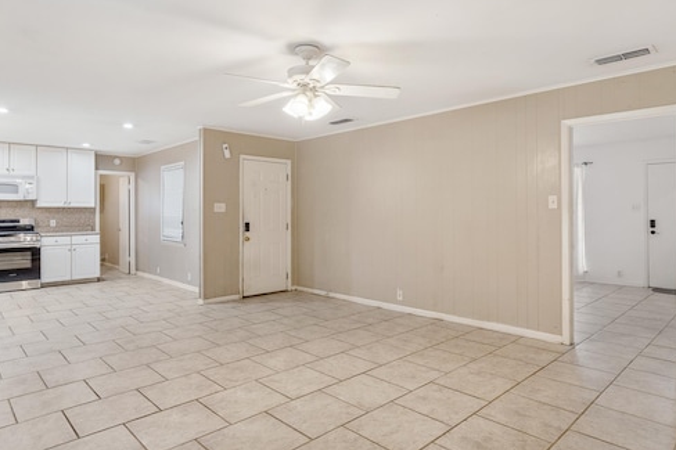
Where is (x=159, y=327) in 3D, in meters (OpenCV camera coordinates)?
(-2.02, 1.16, 4.60)

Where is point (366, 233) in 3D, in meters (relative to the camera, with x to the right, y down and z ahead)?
(0.40, 0.12, 5.83)

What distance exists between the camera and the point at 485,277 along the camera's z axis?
460 centimetres

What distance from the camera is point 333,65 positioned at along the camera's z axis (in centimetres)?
266

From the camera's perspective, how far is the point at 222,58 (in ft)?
10.6

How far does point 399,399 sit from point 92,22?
327cm

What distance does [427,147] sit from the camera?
16.7ft

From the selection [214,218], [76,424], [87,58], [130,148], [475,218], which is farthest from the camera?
[130,148]

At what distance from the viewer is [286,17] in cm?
256

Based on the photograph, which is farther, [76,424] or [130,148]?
[130,148]

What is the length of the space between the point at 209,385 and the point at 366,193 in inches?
137

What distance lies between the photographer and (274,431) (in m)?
2.44

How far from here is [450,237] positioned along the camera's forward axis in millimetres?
4891

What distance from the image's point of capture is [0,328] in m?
4.51

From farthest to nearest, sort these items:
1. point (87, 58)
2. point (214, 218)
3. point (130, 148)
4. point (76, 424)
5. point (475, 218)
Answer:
point (130, 148) > point (214, 218) > point (475, 218) > point (87, 58) > point (76, 424)

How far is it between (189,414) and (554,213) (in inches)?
145

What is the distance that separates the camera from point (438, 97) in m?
4.44

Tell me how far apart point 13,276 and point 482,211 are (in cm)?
728

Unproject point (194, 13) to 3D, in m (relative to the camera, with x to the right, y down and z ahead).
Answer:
(-0.90, -1.33, 2.51)

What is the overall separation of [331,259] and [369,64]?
137 inches

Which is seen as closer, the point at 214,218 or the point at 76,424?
the point at 76,424

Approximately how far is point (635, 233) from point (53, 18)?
8629 mm

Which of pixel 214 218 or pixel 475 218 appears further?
pixel 214 218
